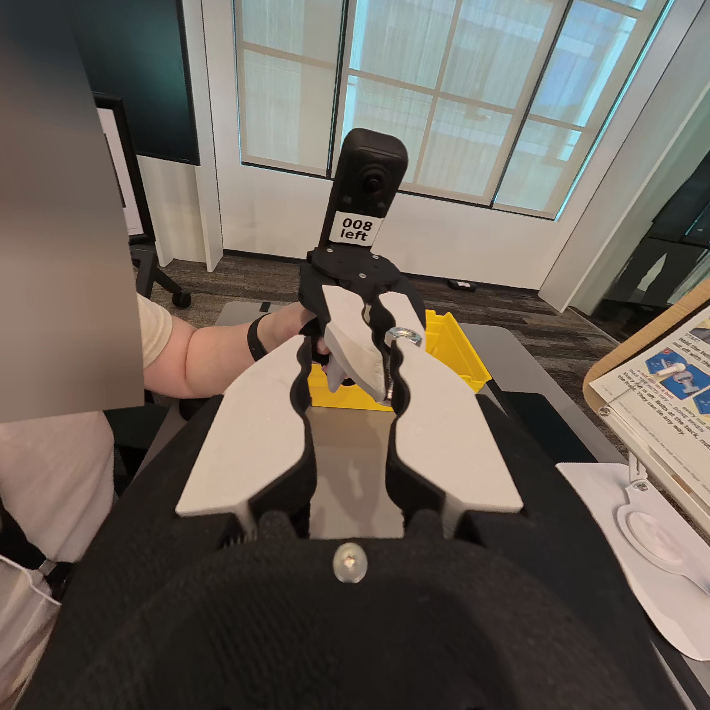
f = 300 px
How much depth separates the spot at pixel (647,122) from the spot at pixel (560,239), in centimetres? Tell me briefly.
Answer:
About 62 centimeters further away.
Depth ordering question: the spot at pixel (403,123) in front of the spot at pixel (696,339) relative to the camera? Reply YES or NO.
Answer:
NO
Distance, the spot at pixel (403,123) to the spot at pixel (696,339), in centimetres? Tell me briefly.
Answer:
Close to 275 centimeters.
how far away is the spot at pixel (597,36) from the camera in this shot
(Unit: centimetres) Tell me briefly.
Answer:
Maybe 220 centimeters.
Between the spot at pixel (472,34) and the spot at pixel (374,151), what's closest to the camera? Tell me briefly.
Answer:
The spot at pixel (374,151).
Between the spot at pixel (560,239) and the spot at pixel (374,151), how far is it, in centimetres? Tell me briefly.
Answer:
~365 centimeters
